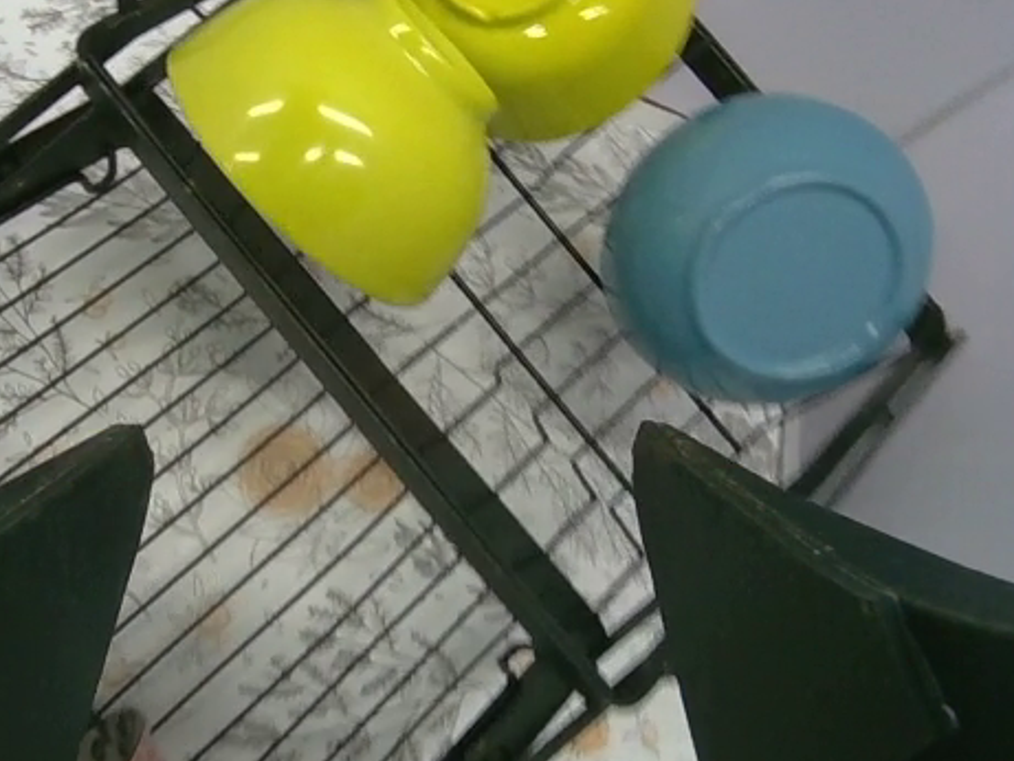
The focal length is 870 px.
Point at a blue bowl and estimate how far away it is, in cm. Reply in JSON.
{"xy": [770, 247], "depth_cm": 28.3}
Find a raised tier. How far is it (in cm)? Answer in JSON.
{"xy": [355, 368], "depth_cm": 26.1}
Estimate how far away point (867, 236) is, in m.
0.281
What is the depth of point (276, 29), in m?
0.237
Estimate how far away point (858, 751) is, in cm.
7.7
